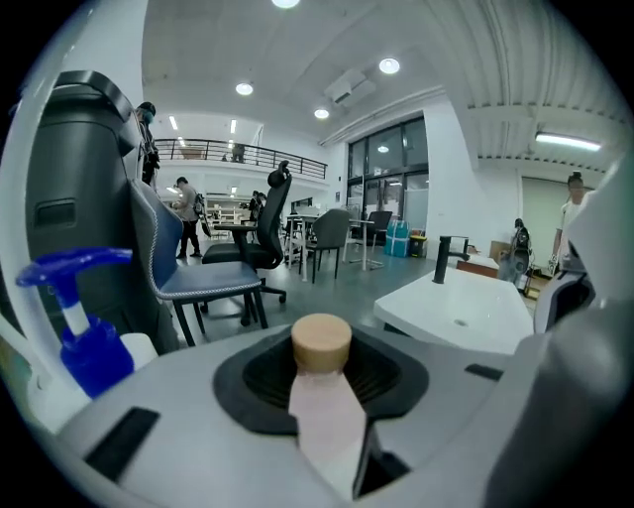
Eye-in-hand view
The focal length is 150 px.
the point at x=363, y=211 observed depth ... 5.4 m
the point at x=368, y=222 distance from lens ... 2.0 m
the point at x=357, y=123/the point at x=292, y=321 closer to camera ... the point at x=292, y=321
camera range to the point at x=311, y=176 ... 5.8 m
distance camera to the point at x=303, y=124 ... 4.6 m
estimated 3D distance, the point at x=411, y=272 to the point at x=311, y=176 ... 5.3 m
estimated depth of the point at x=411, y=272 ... 2.2 m
